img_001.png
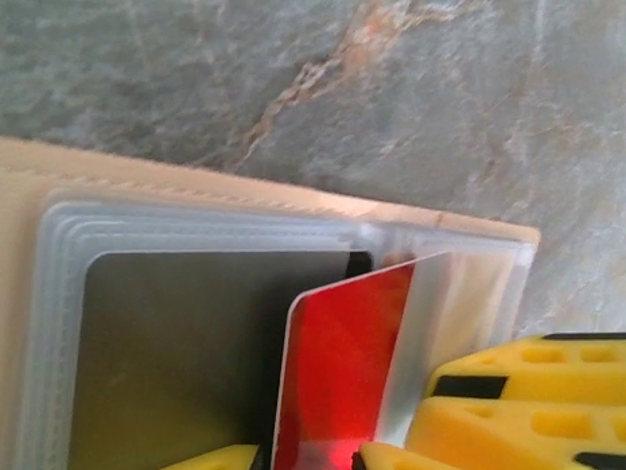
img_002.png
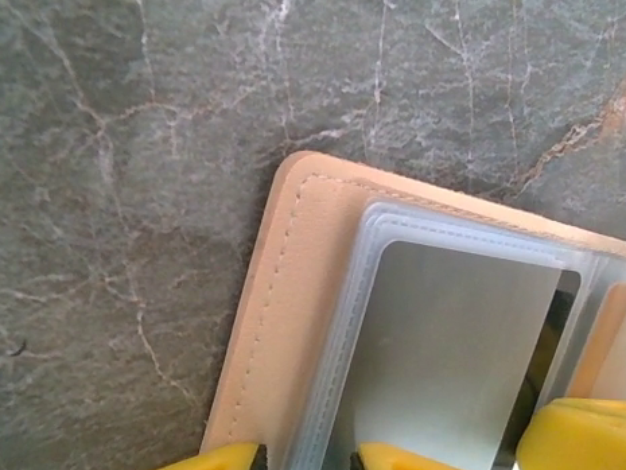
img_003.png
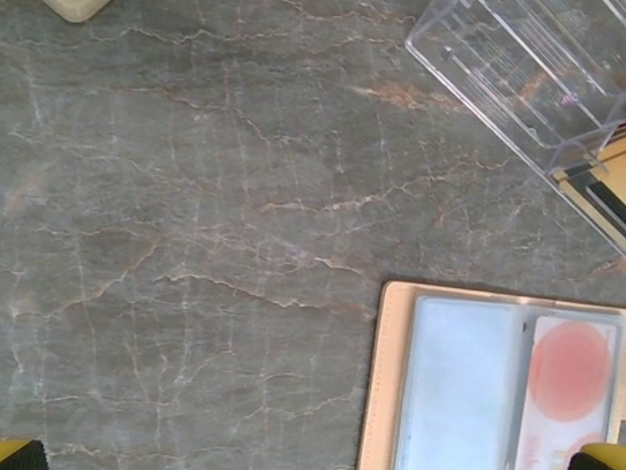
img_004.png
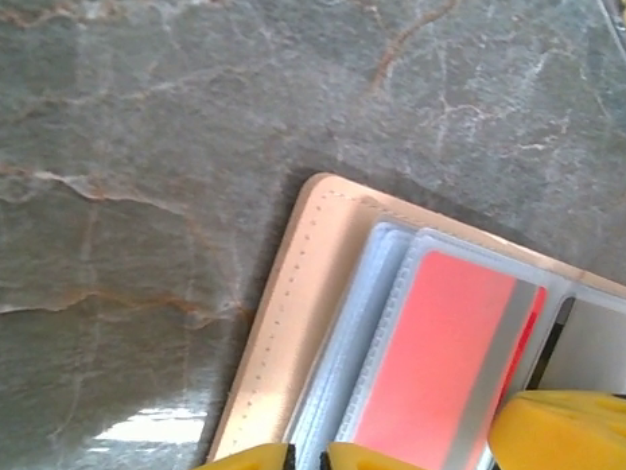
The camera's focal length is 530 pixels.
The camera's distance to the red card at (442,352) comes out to 130 mm.
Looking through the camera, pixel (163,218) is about 90 mm away.
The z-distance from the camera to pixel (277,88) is 96 mm.
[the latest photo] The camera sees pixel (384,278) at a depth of 116 mm.
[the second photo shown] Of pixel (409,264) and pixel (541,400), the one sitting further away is pixel (541,400).
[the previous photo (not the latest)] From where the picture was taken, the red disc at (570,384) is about 276 mm away.
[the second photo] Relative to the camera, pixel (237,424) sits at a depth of 88 mm.
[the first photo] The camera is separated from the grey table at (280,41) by 81 mm.
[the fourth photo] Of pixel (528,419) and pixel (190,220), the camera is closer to pixel (190,220).
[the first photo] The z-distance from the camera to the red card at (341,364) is 96 mm.
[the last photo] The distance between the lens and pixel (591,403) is 147 mm.
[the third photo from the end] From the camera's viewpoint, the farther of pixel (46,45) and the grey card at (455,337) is the grey card at (455,337).
